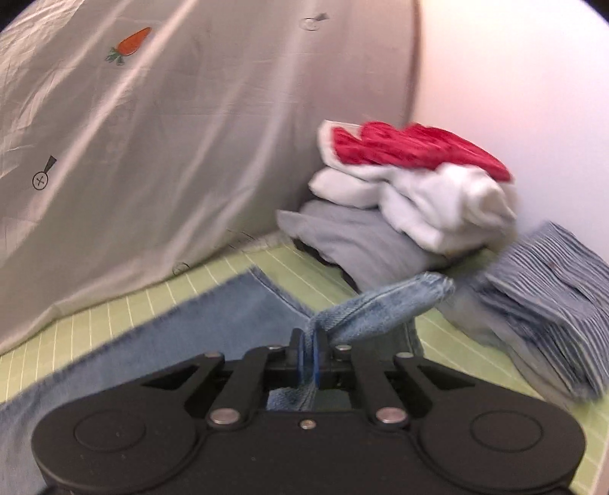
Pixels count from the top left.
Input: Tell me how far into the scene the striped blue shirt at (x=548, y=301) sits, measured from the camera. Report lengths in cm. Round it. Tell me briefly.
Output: In this image, the depth of the striped blue shirt at (x=548, y=301) is roughly 22 centimeters.
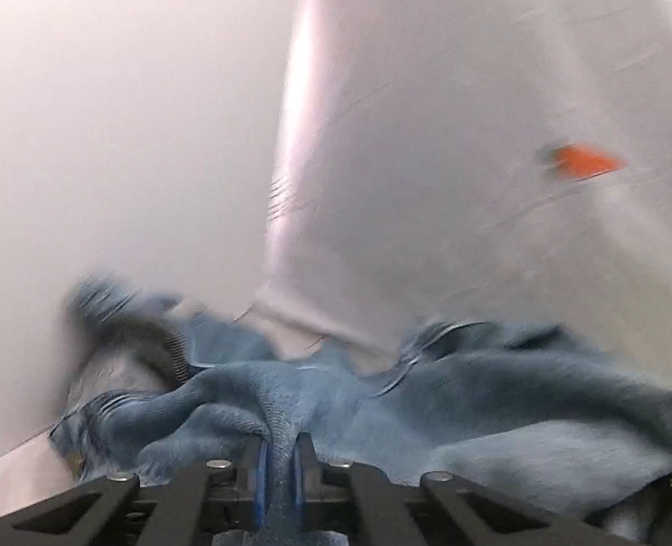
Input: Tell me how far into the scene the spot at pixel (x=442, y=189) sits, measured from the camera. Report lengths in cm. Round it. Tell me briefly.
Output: In this image, the depth of the spot at pixel (x=442, y=189) is roughly 36 centimeters.
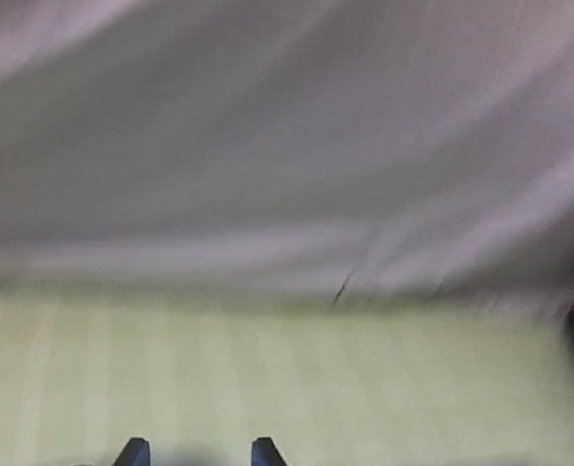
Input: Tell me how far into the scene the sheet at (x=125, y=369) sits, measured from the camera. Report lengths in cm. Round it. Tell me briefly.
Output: In this image, the depth of the sheet at (x=125, y=369) is roughly 27 centimeters.
